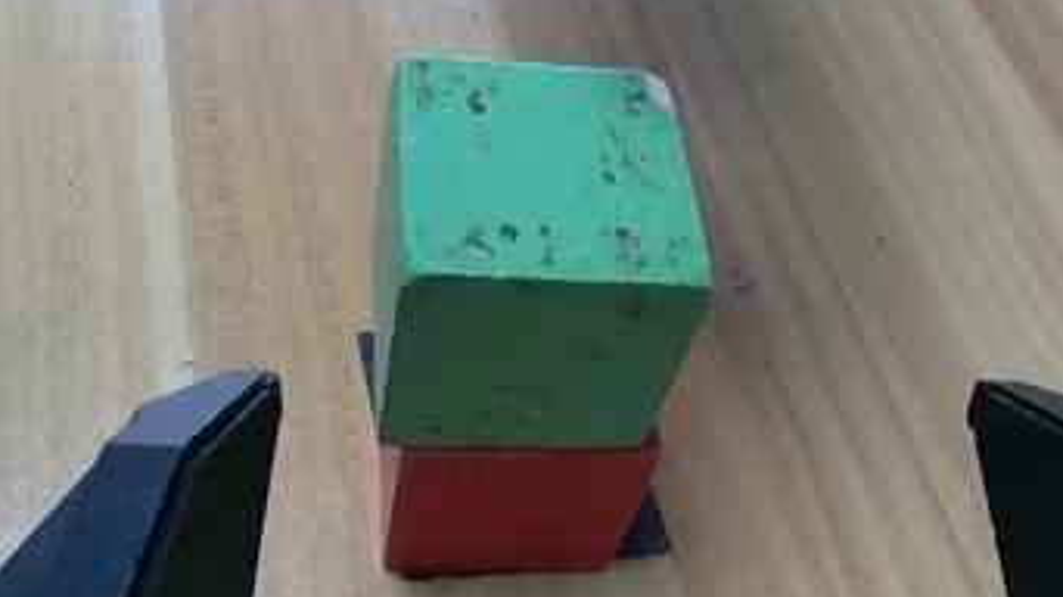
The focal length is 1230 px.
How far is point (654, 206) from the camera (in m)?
0.161
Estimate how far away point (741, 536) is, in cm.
22.9
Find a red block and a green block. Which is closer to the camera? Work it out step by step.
Red block: at (514, 505), depth: about 19.6 cm
Green block: at (533, 250), depth: about 15.3 cm
Depths: 15.3 < 19.6
Closer: green block
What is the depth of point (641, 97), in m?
0.174
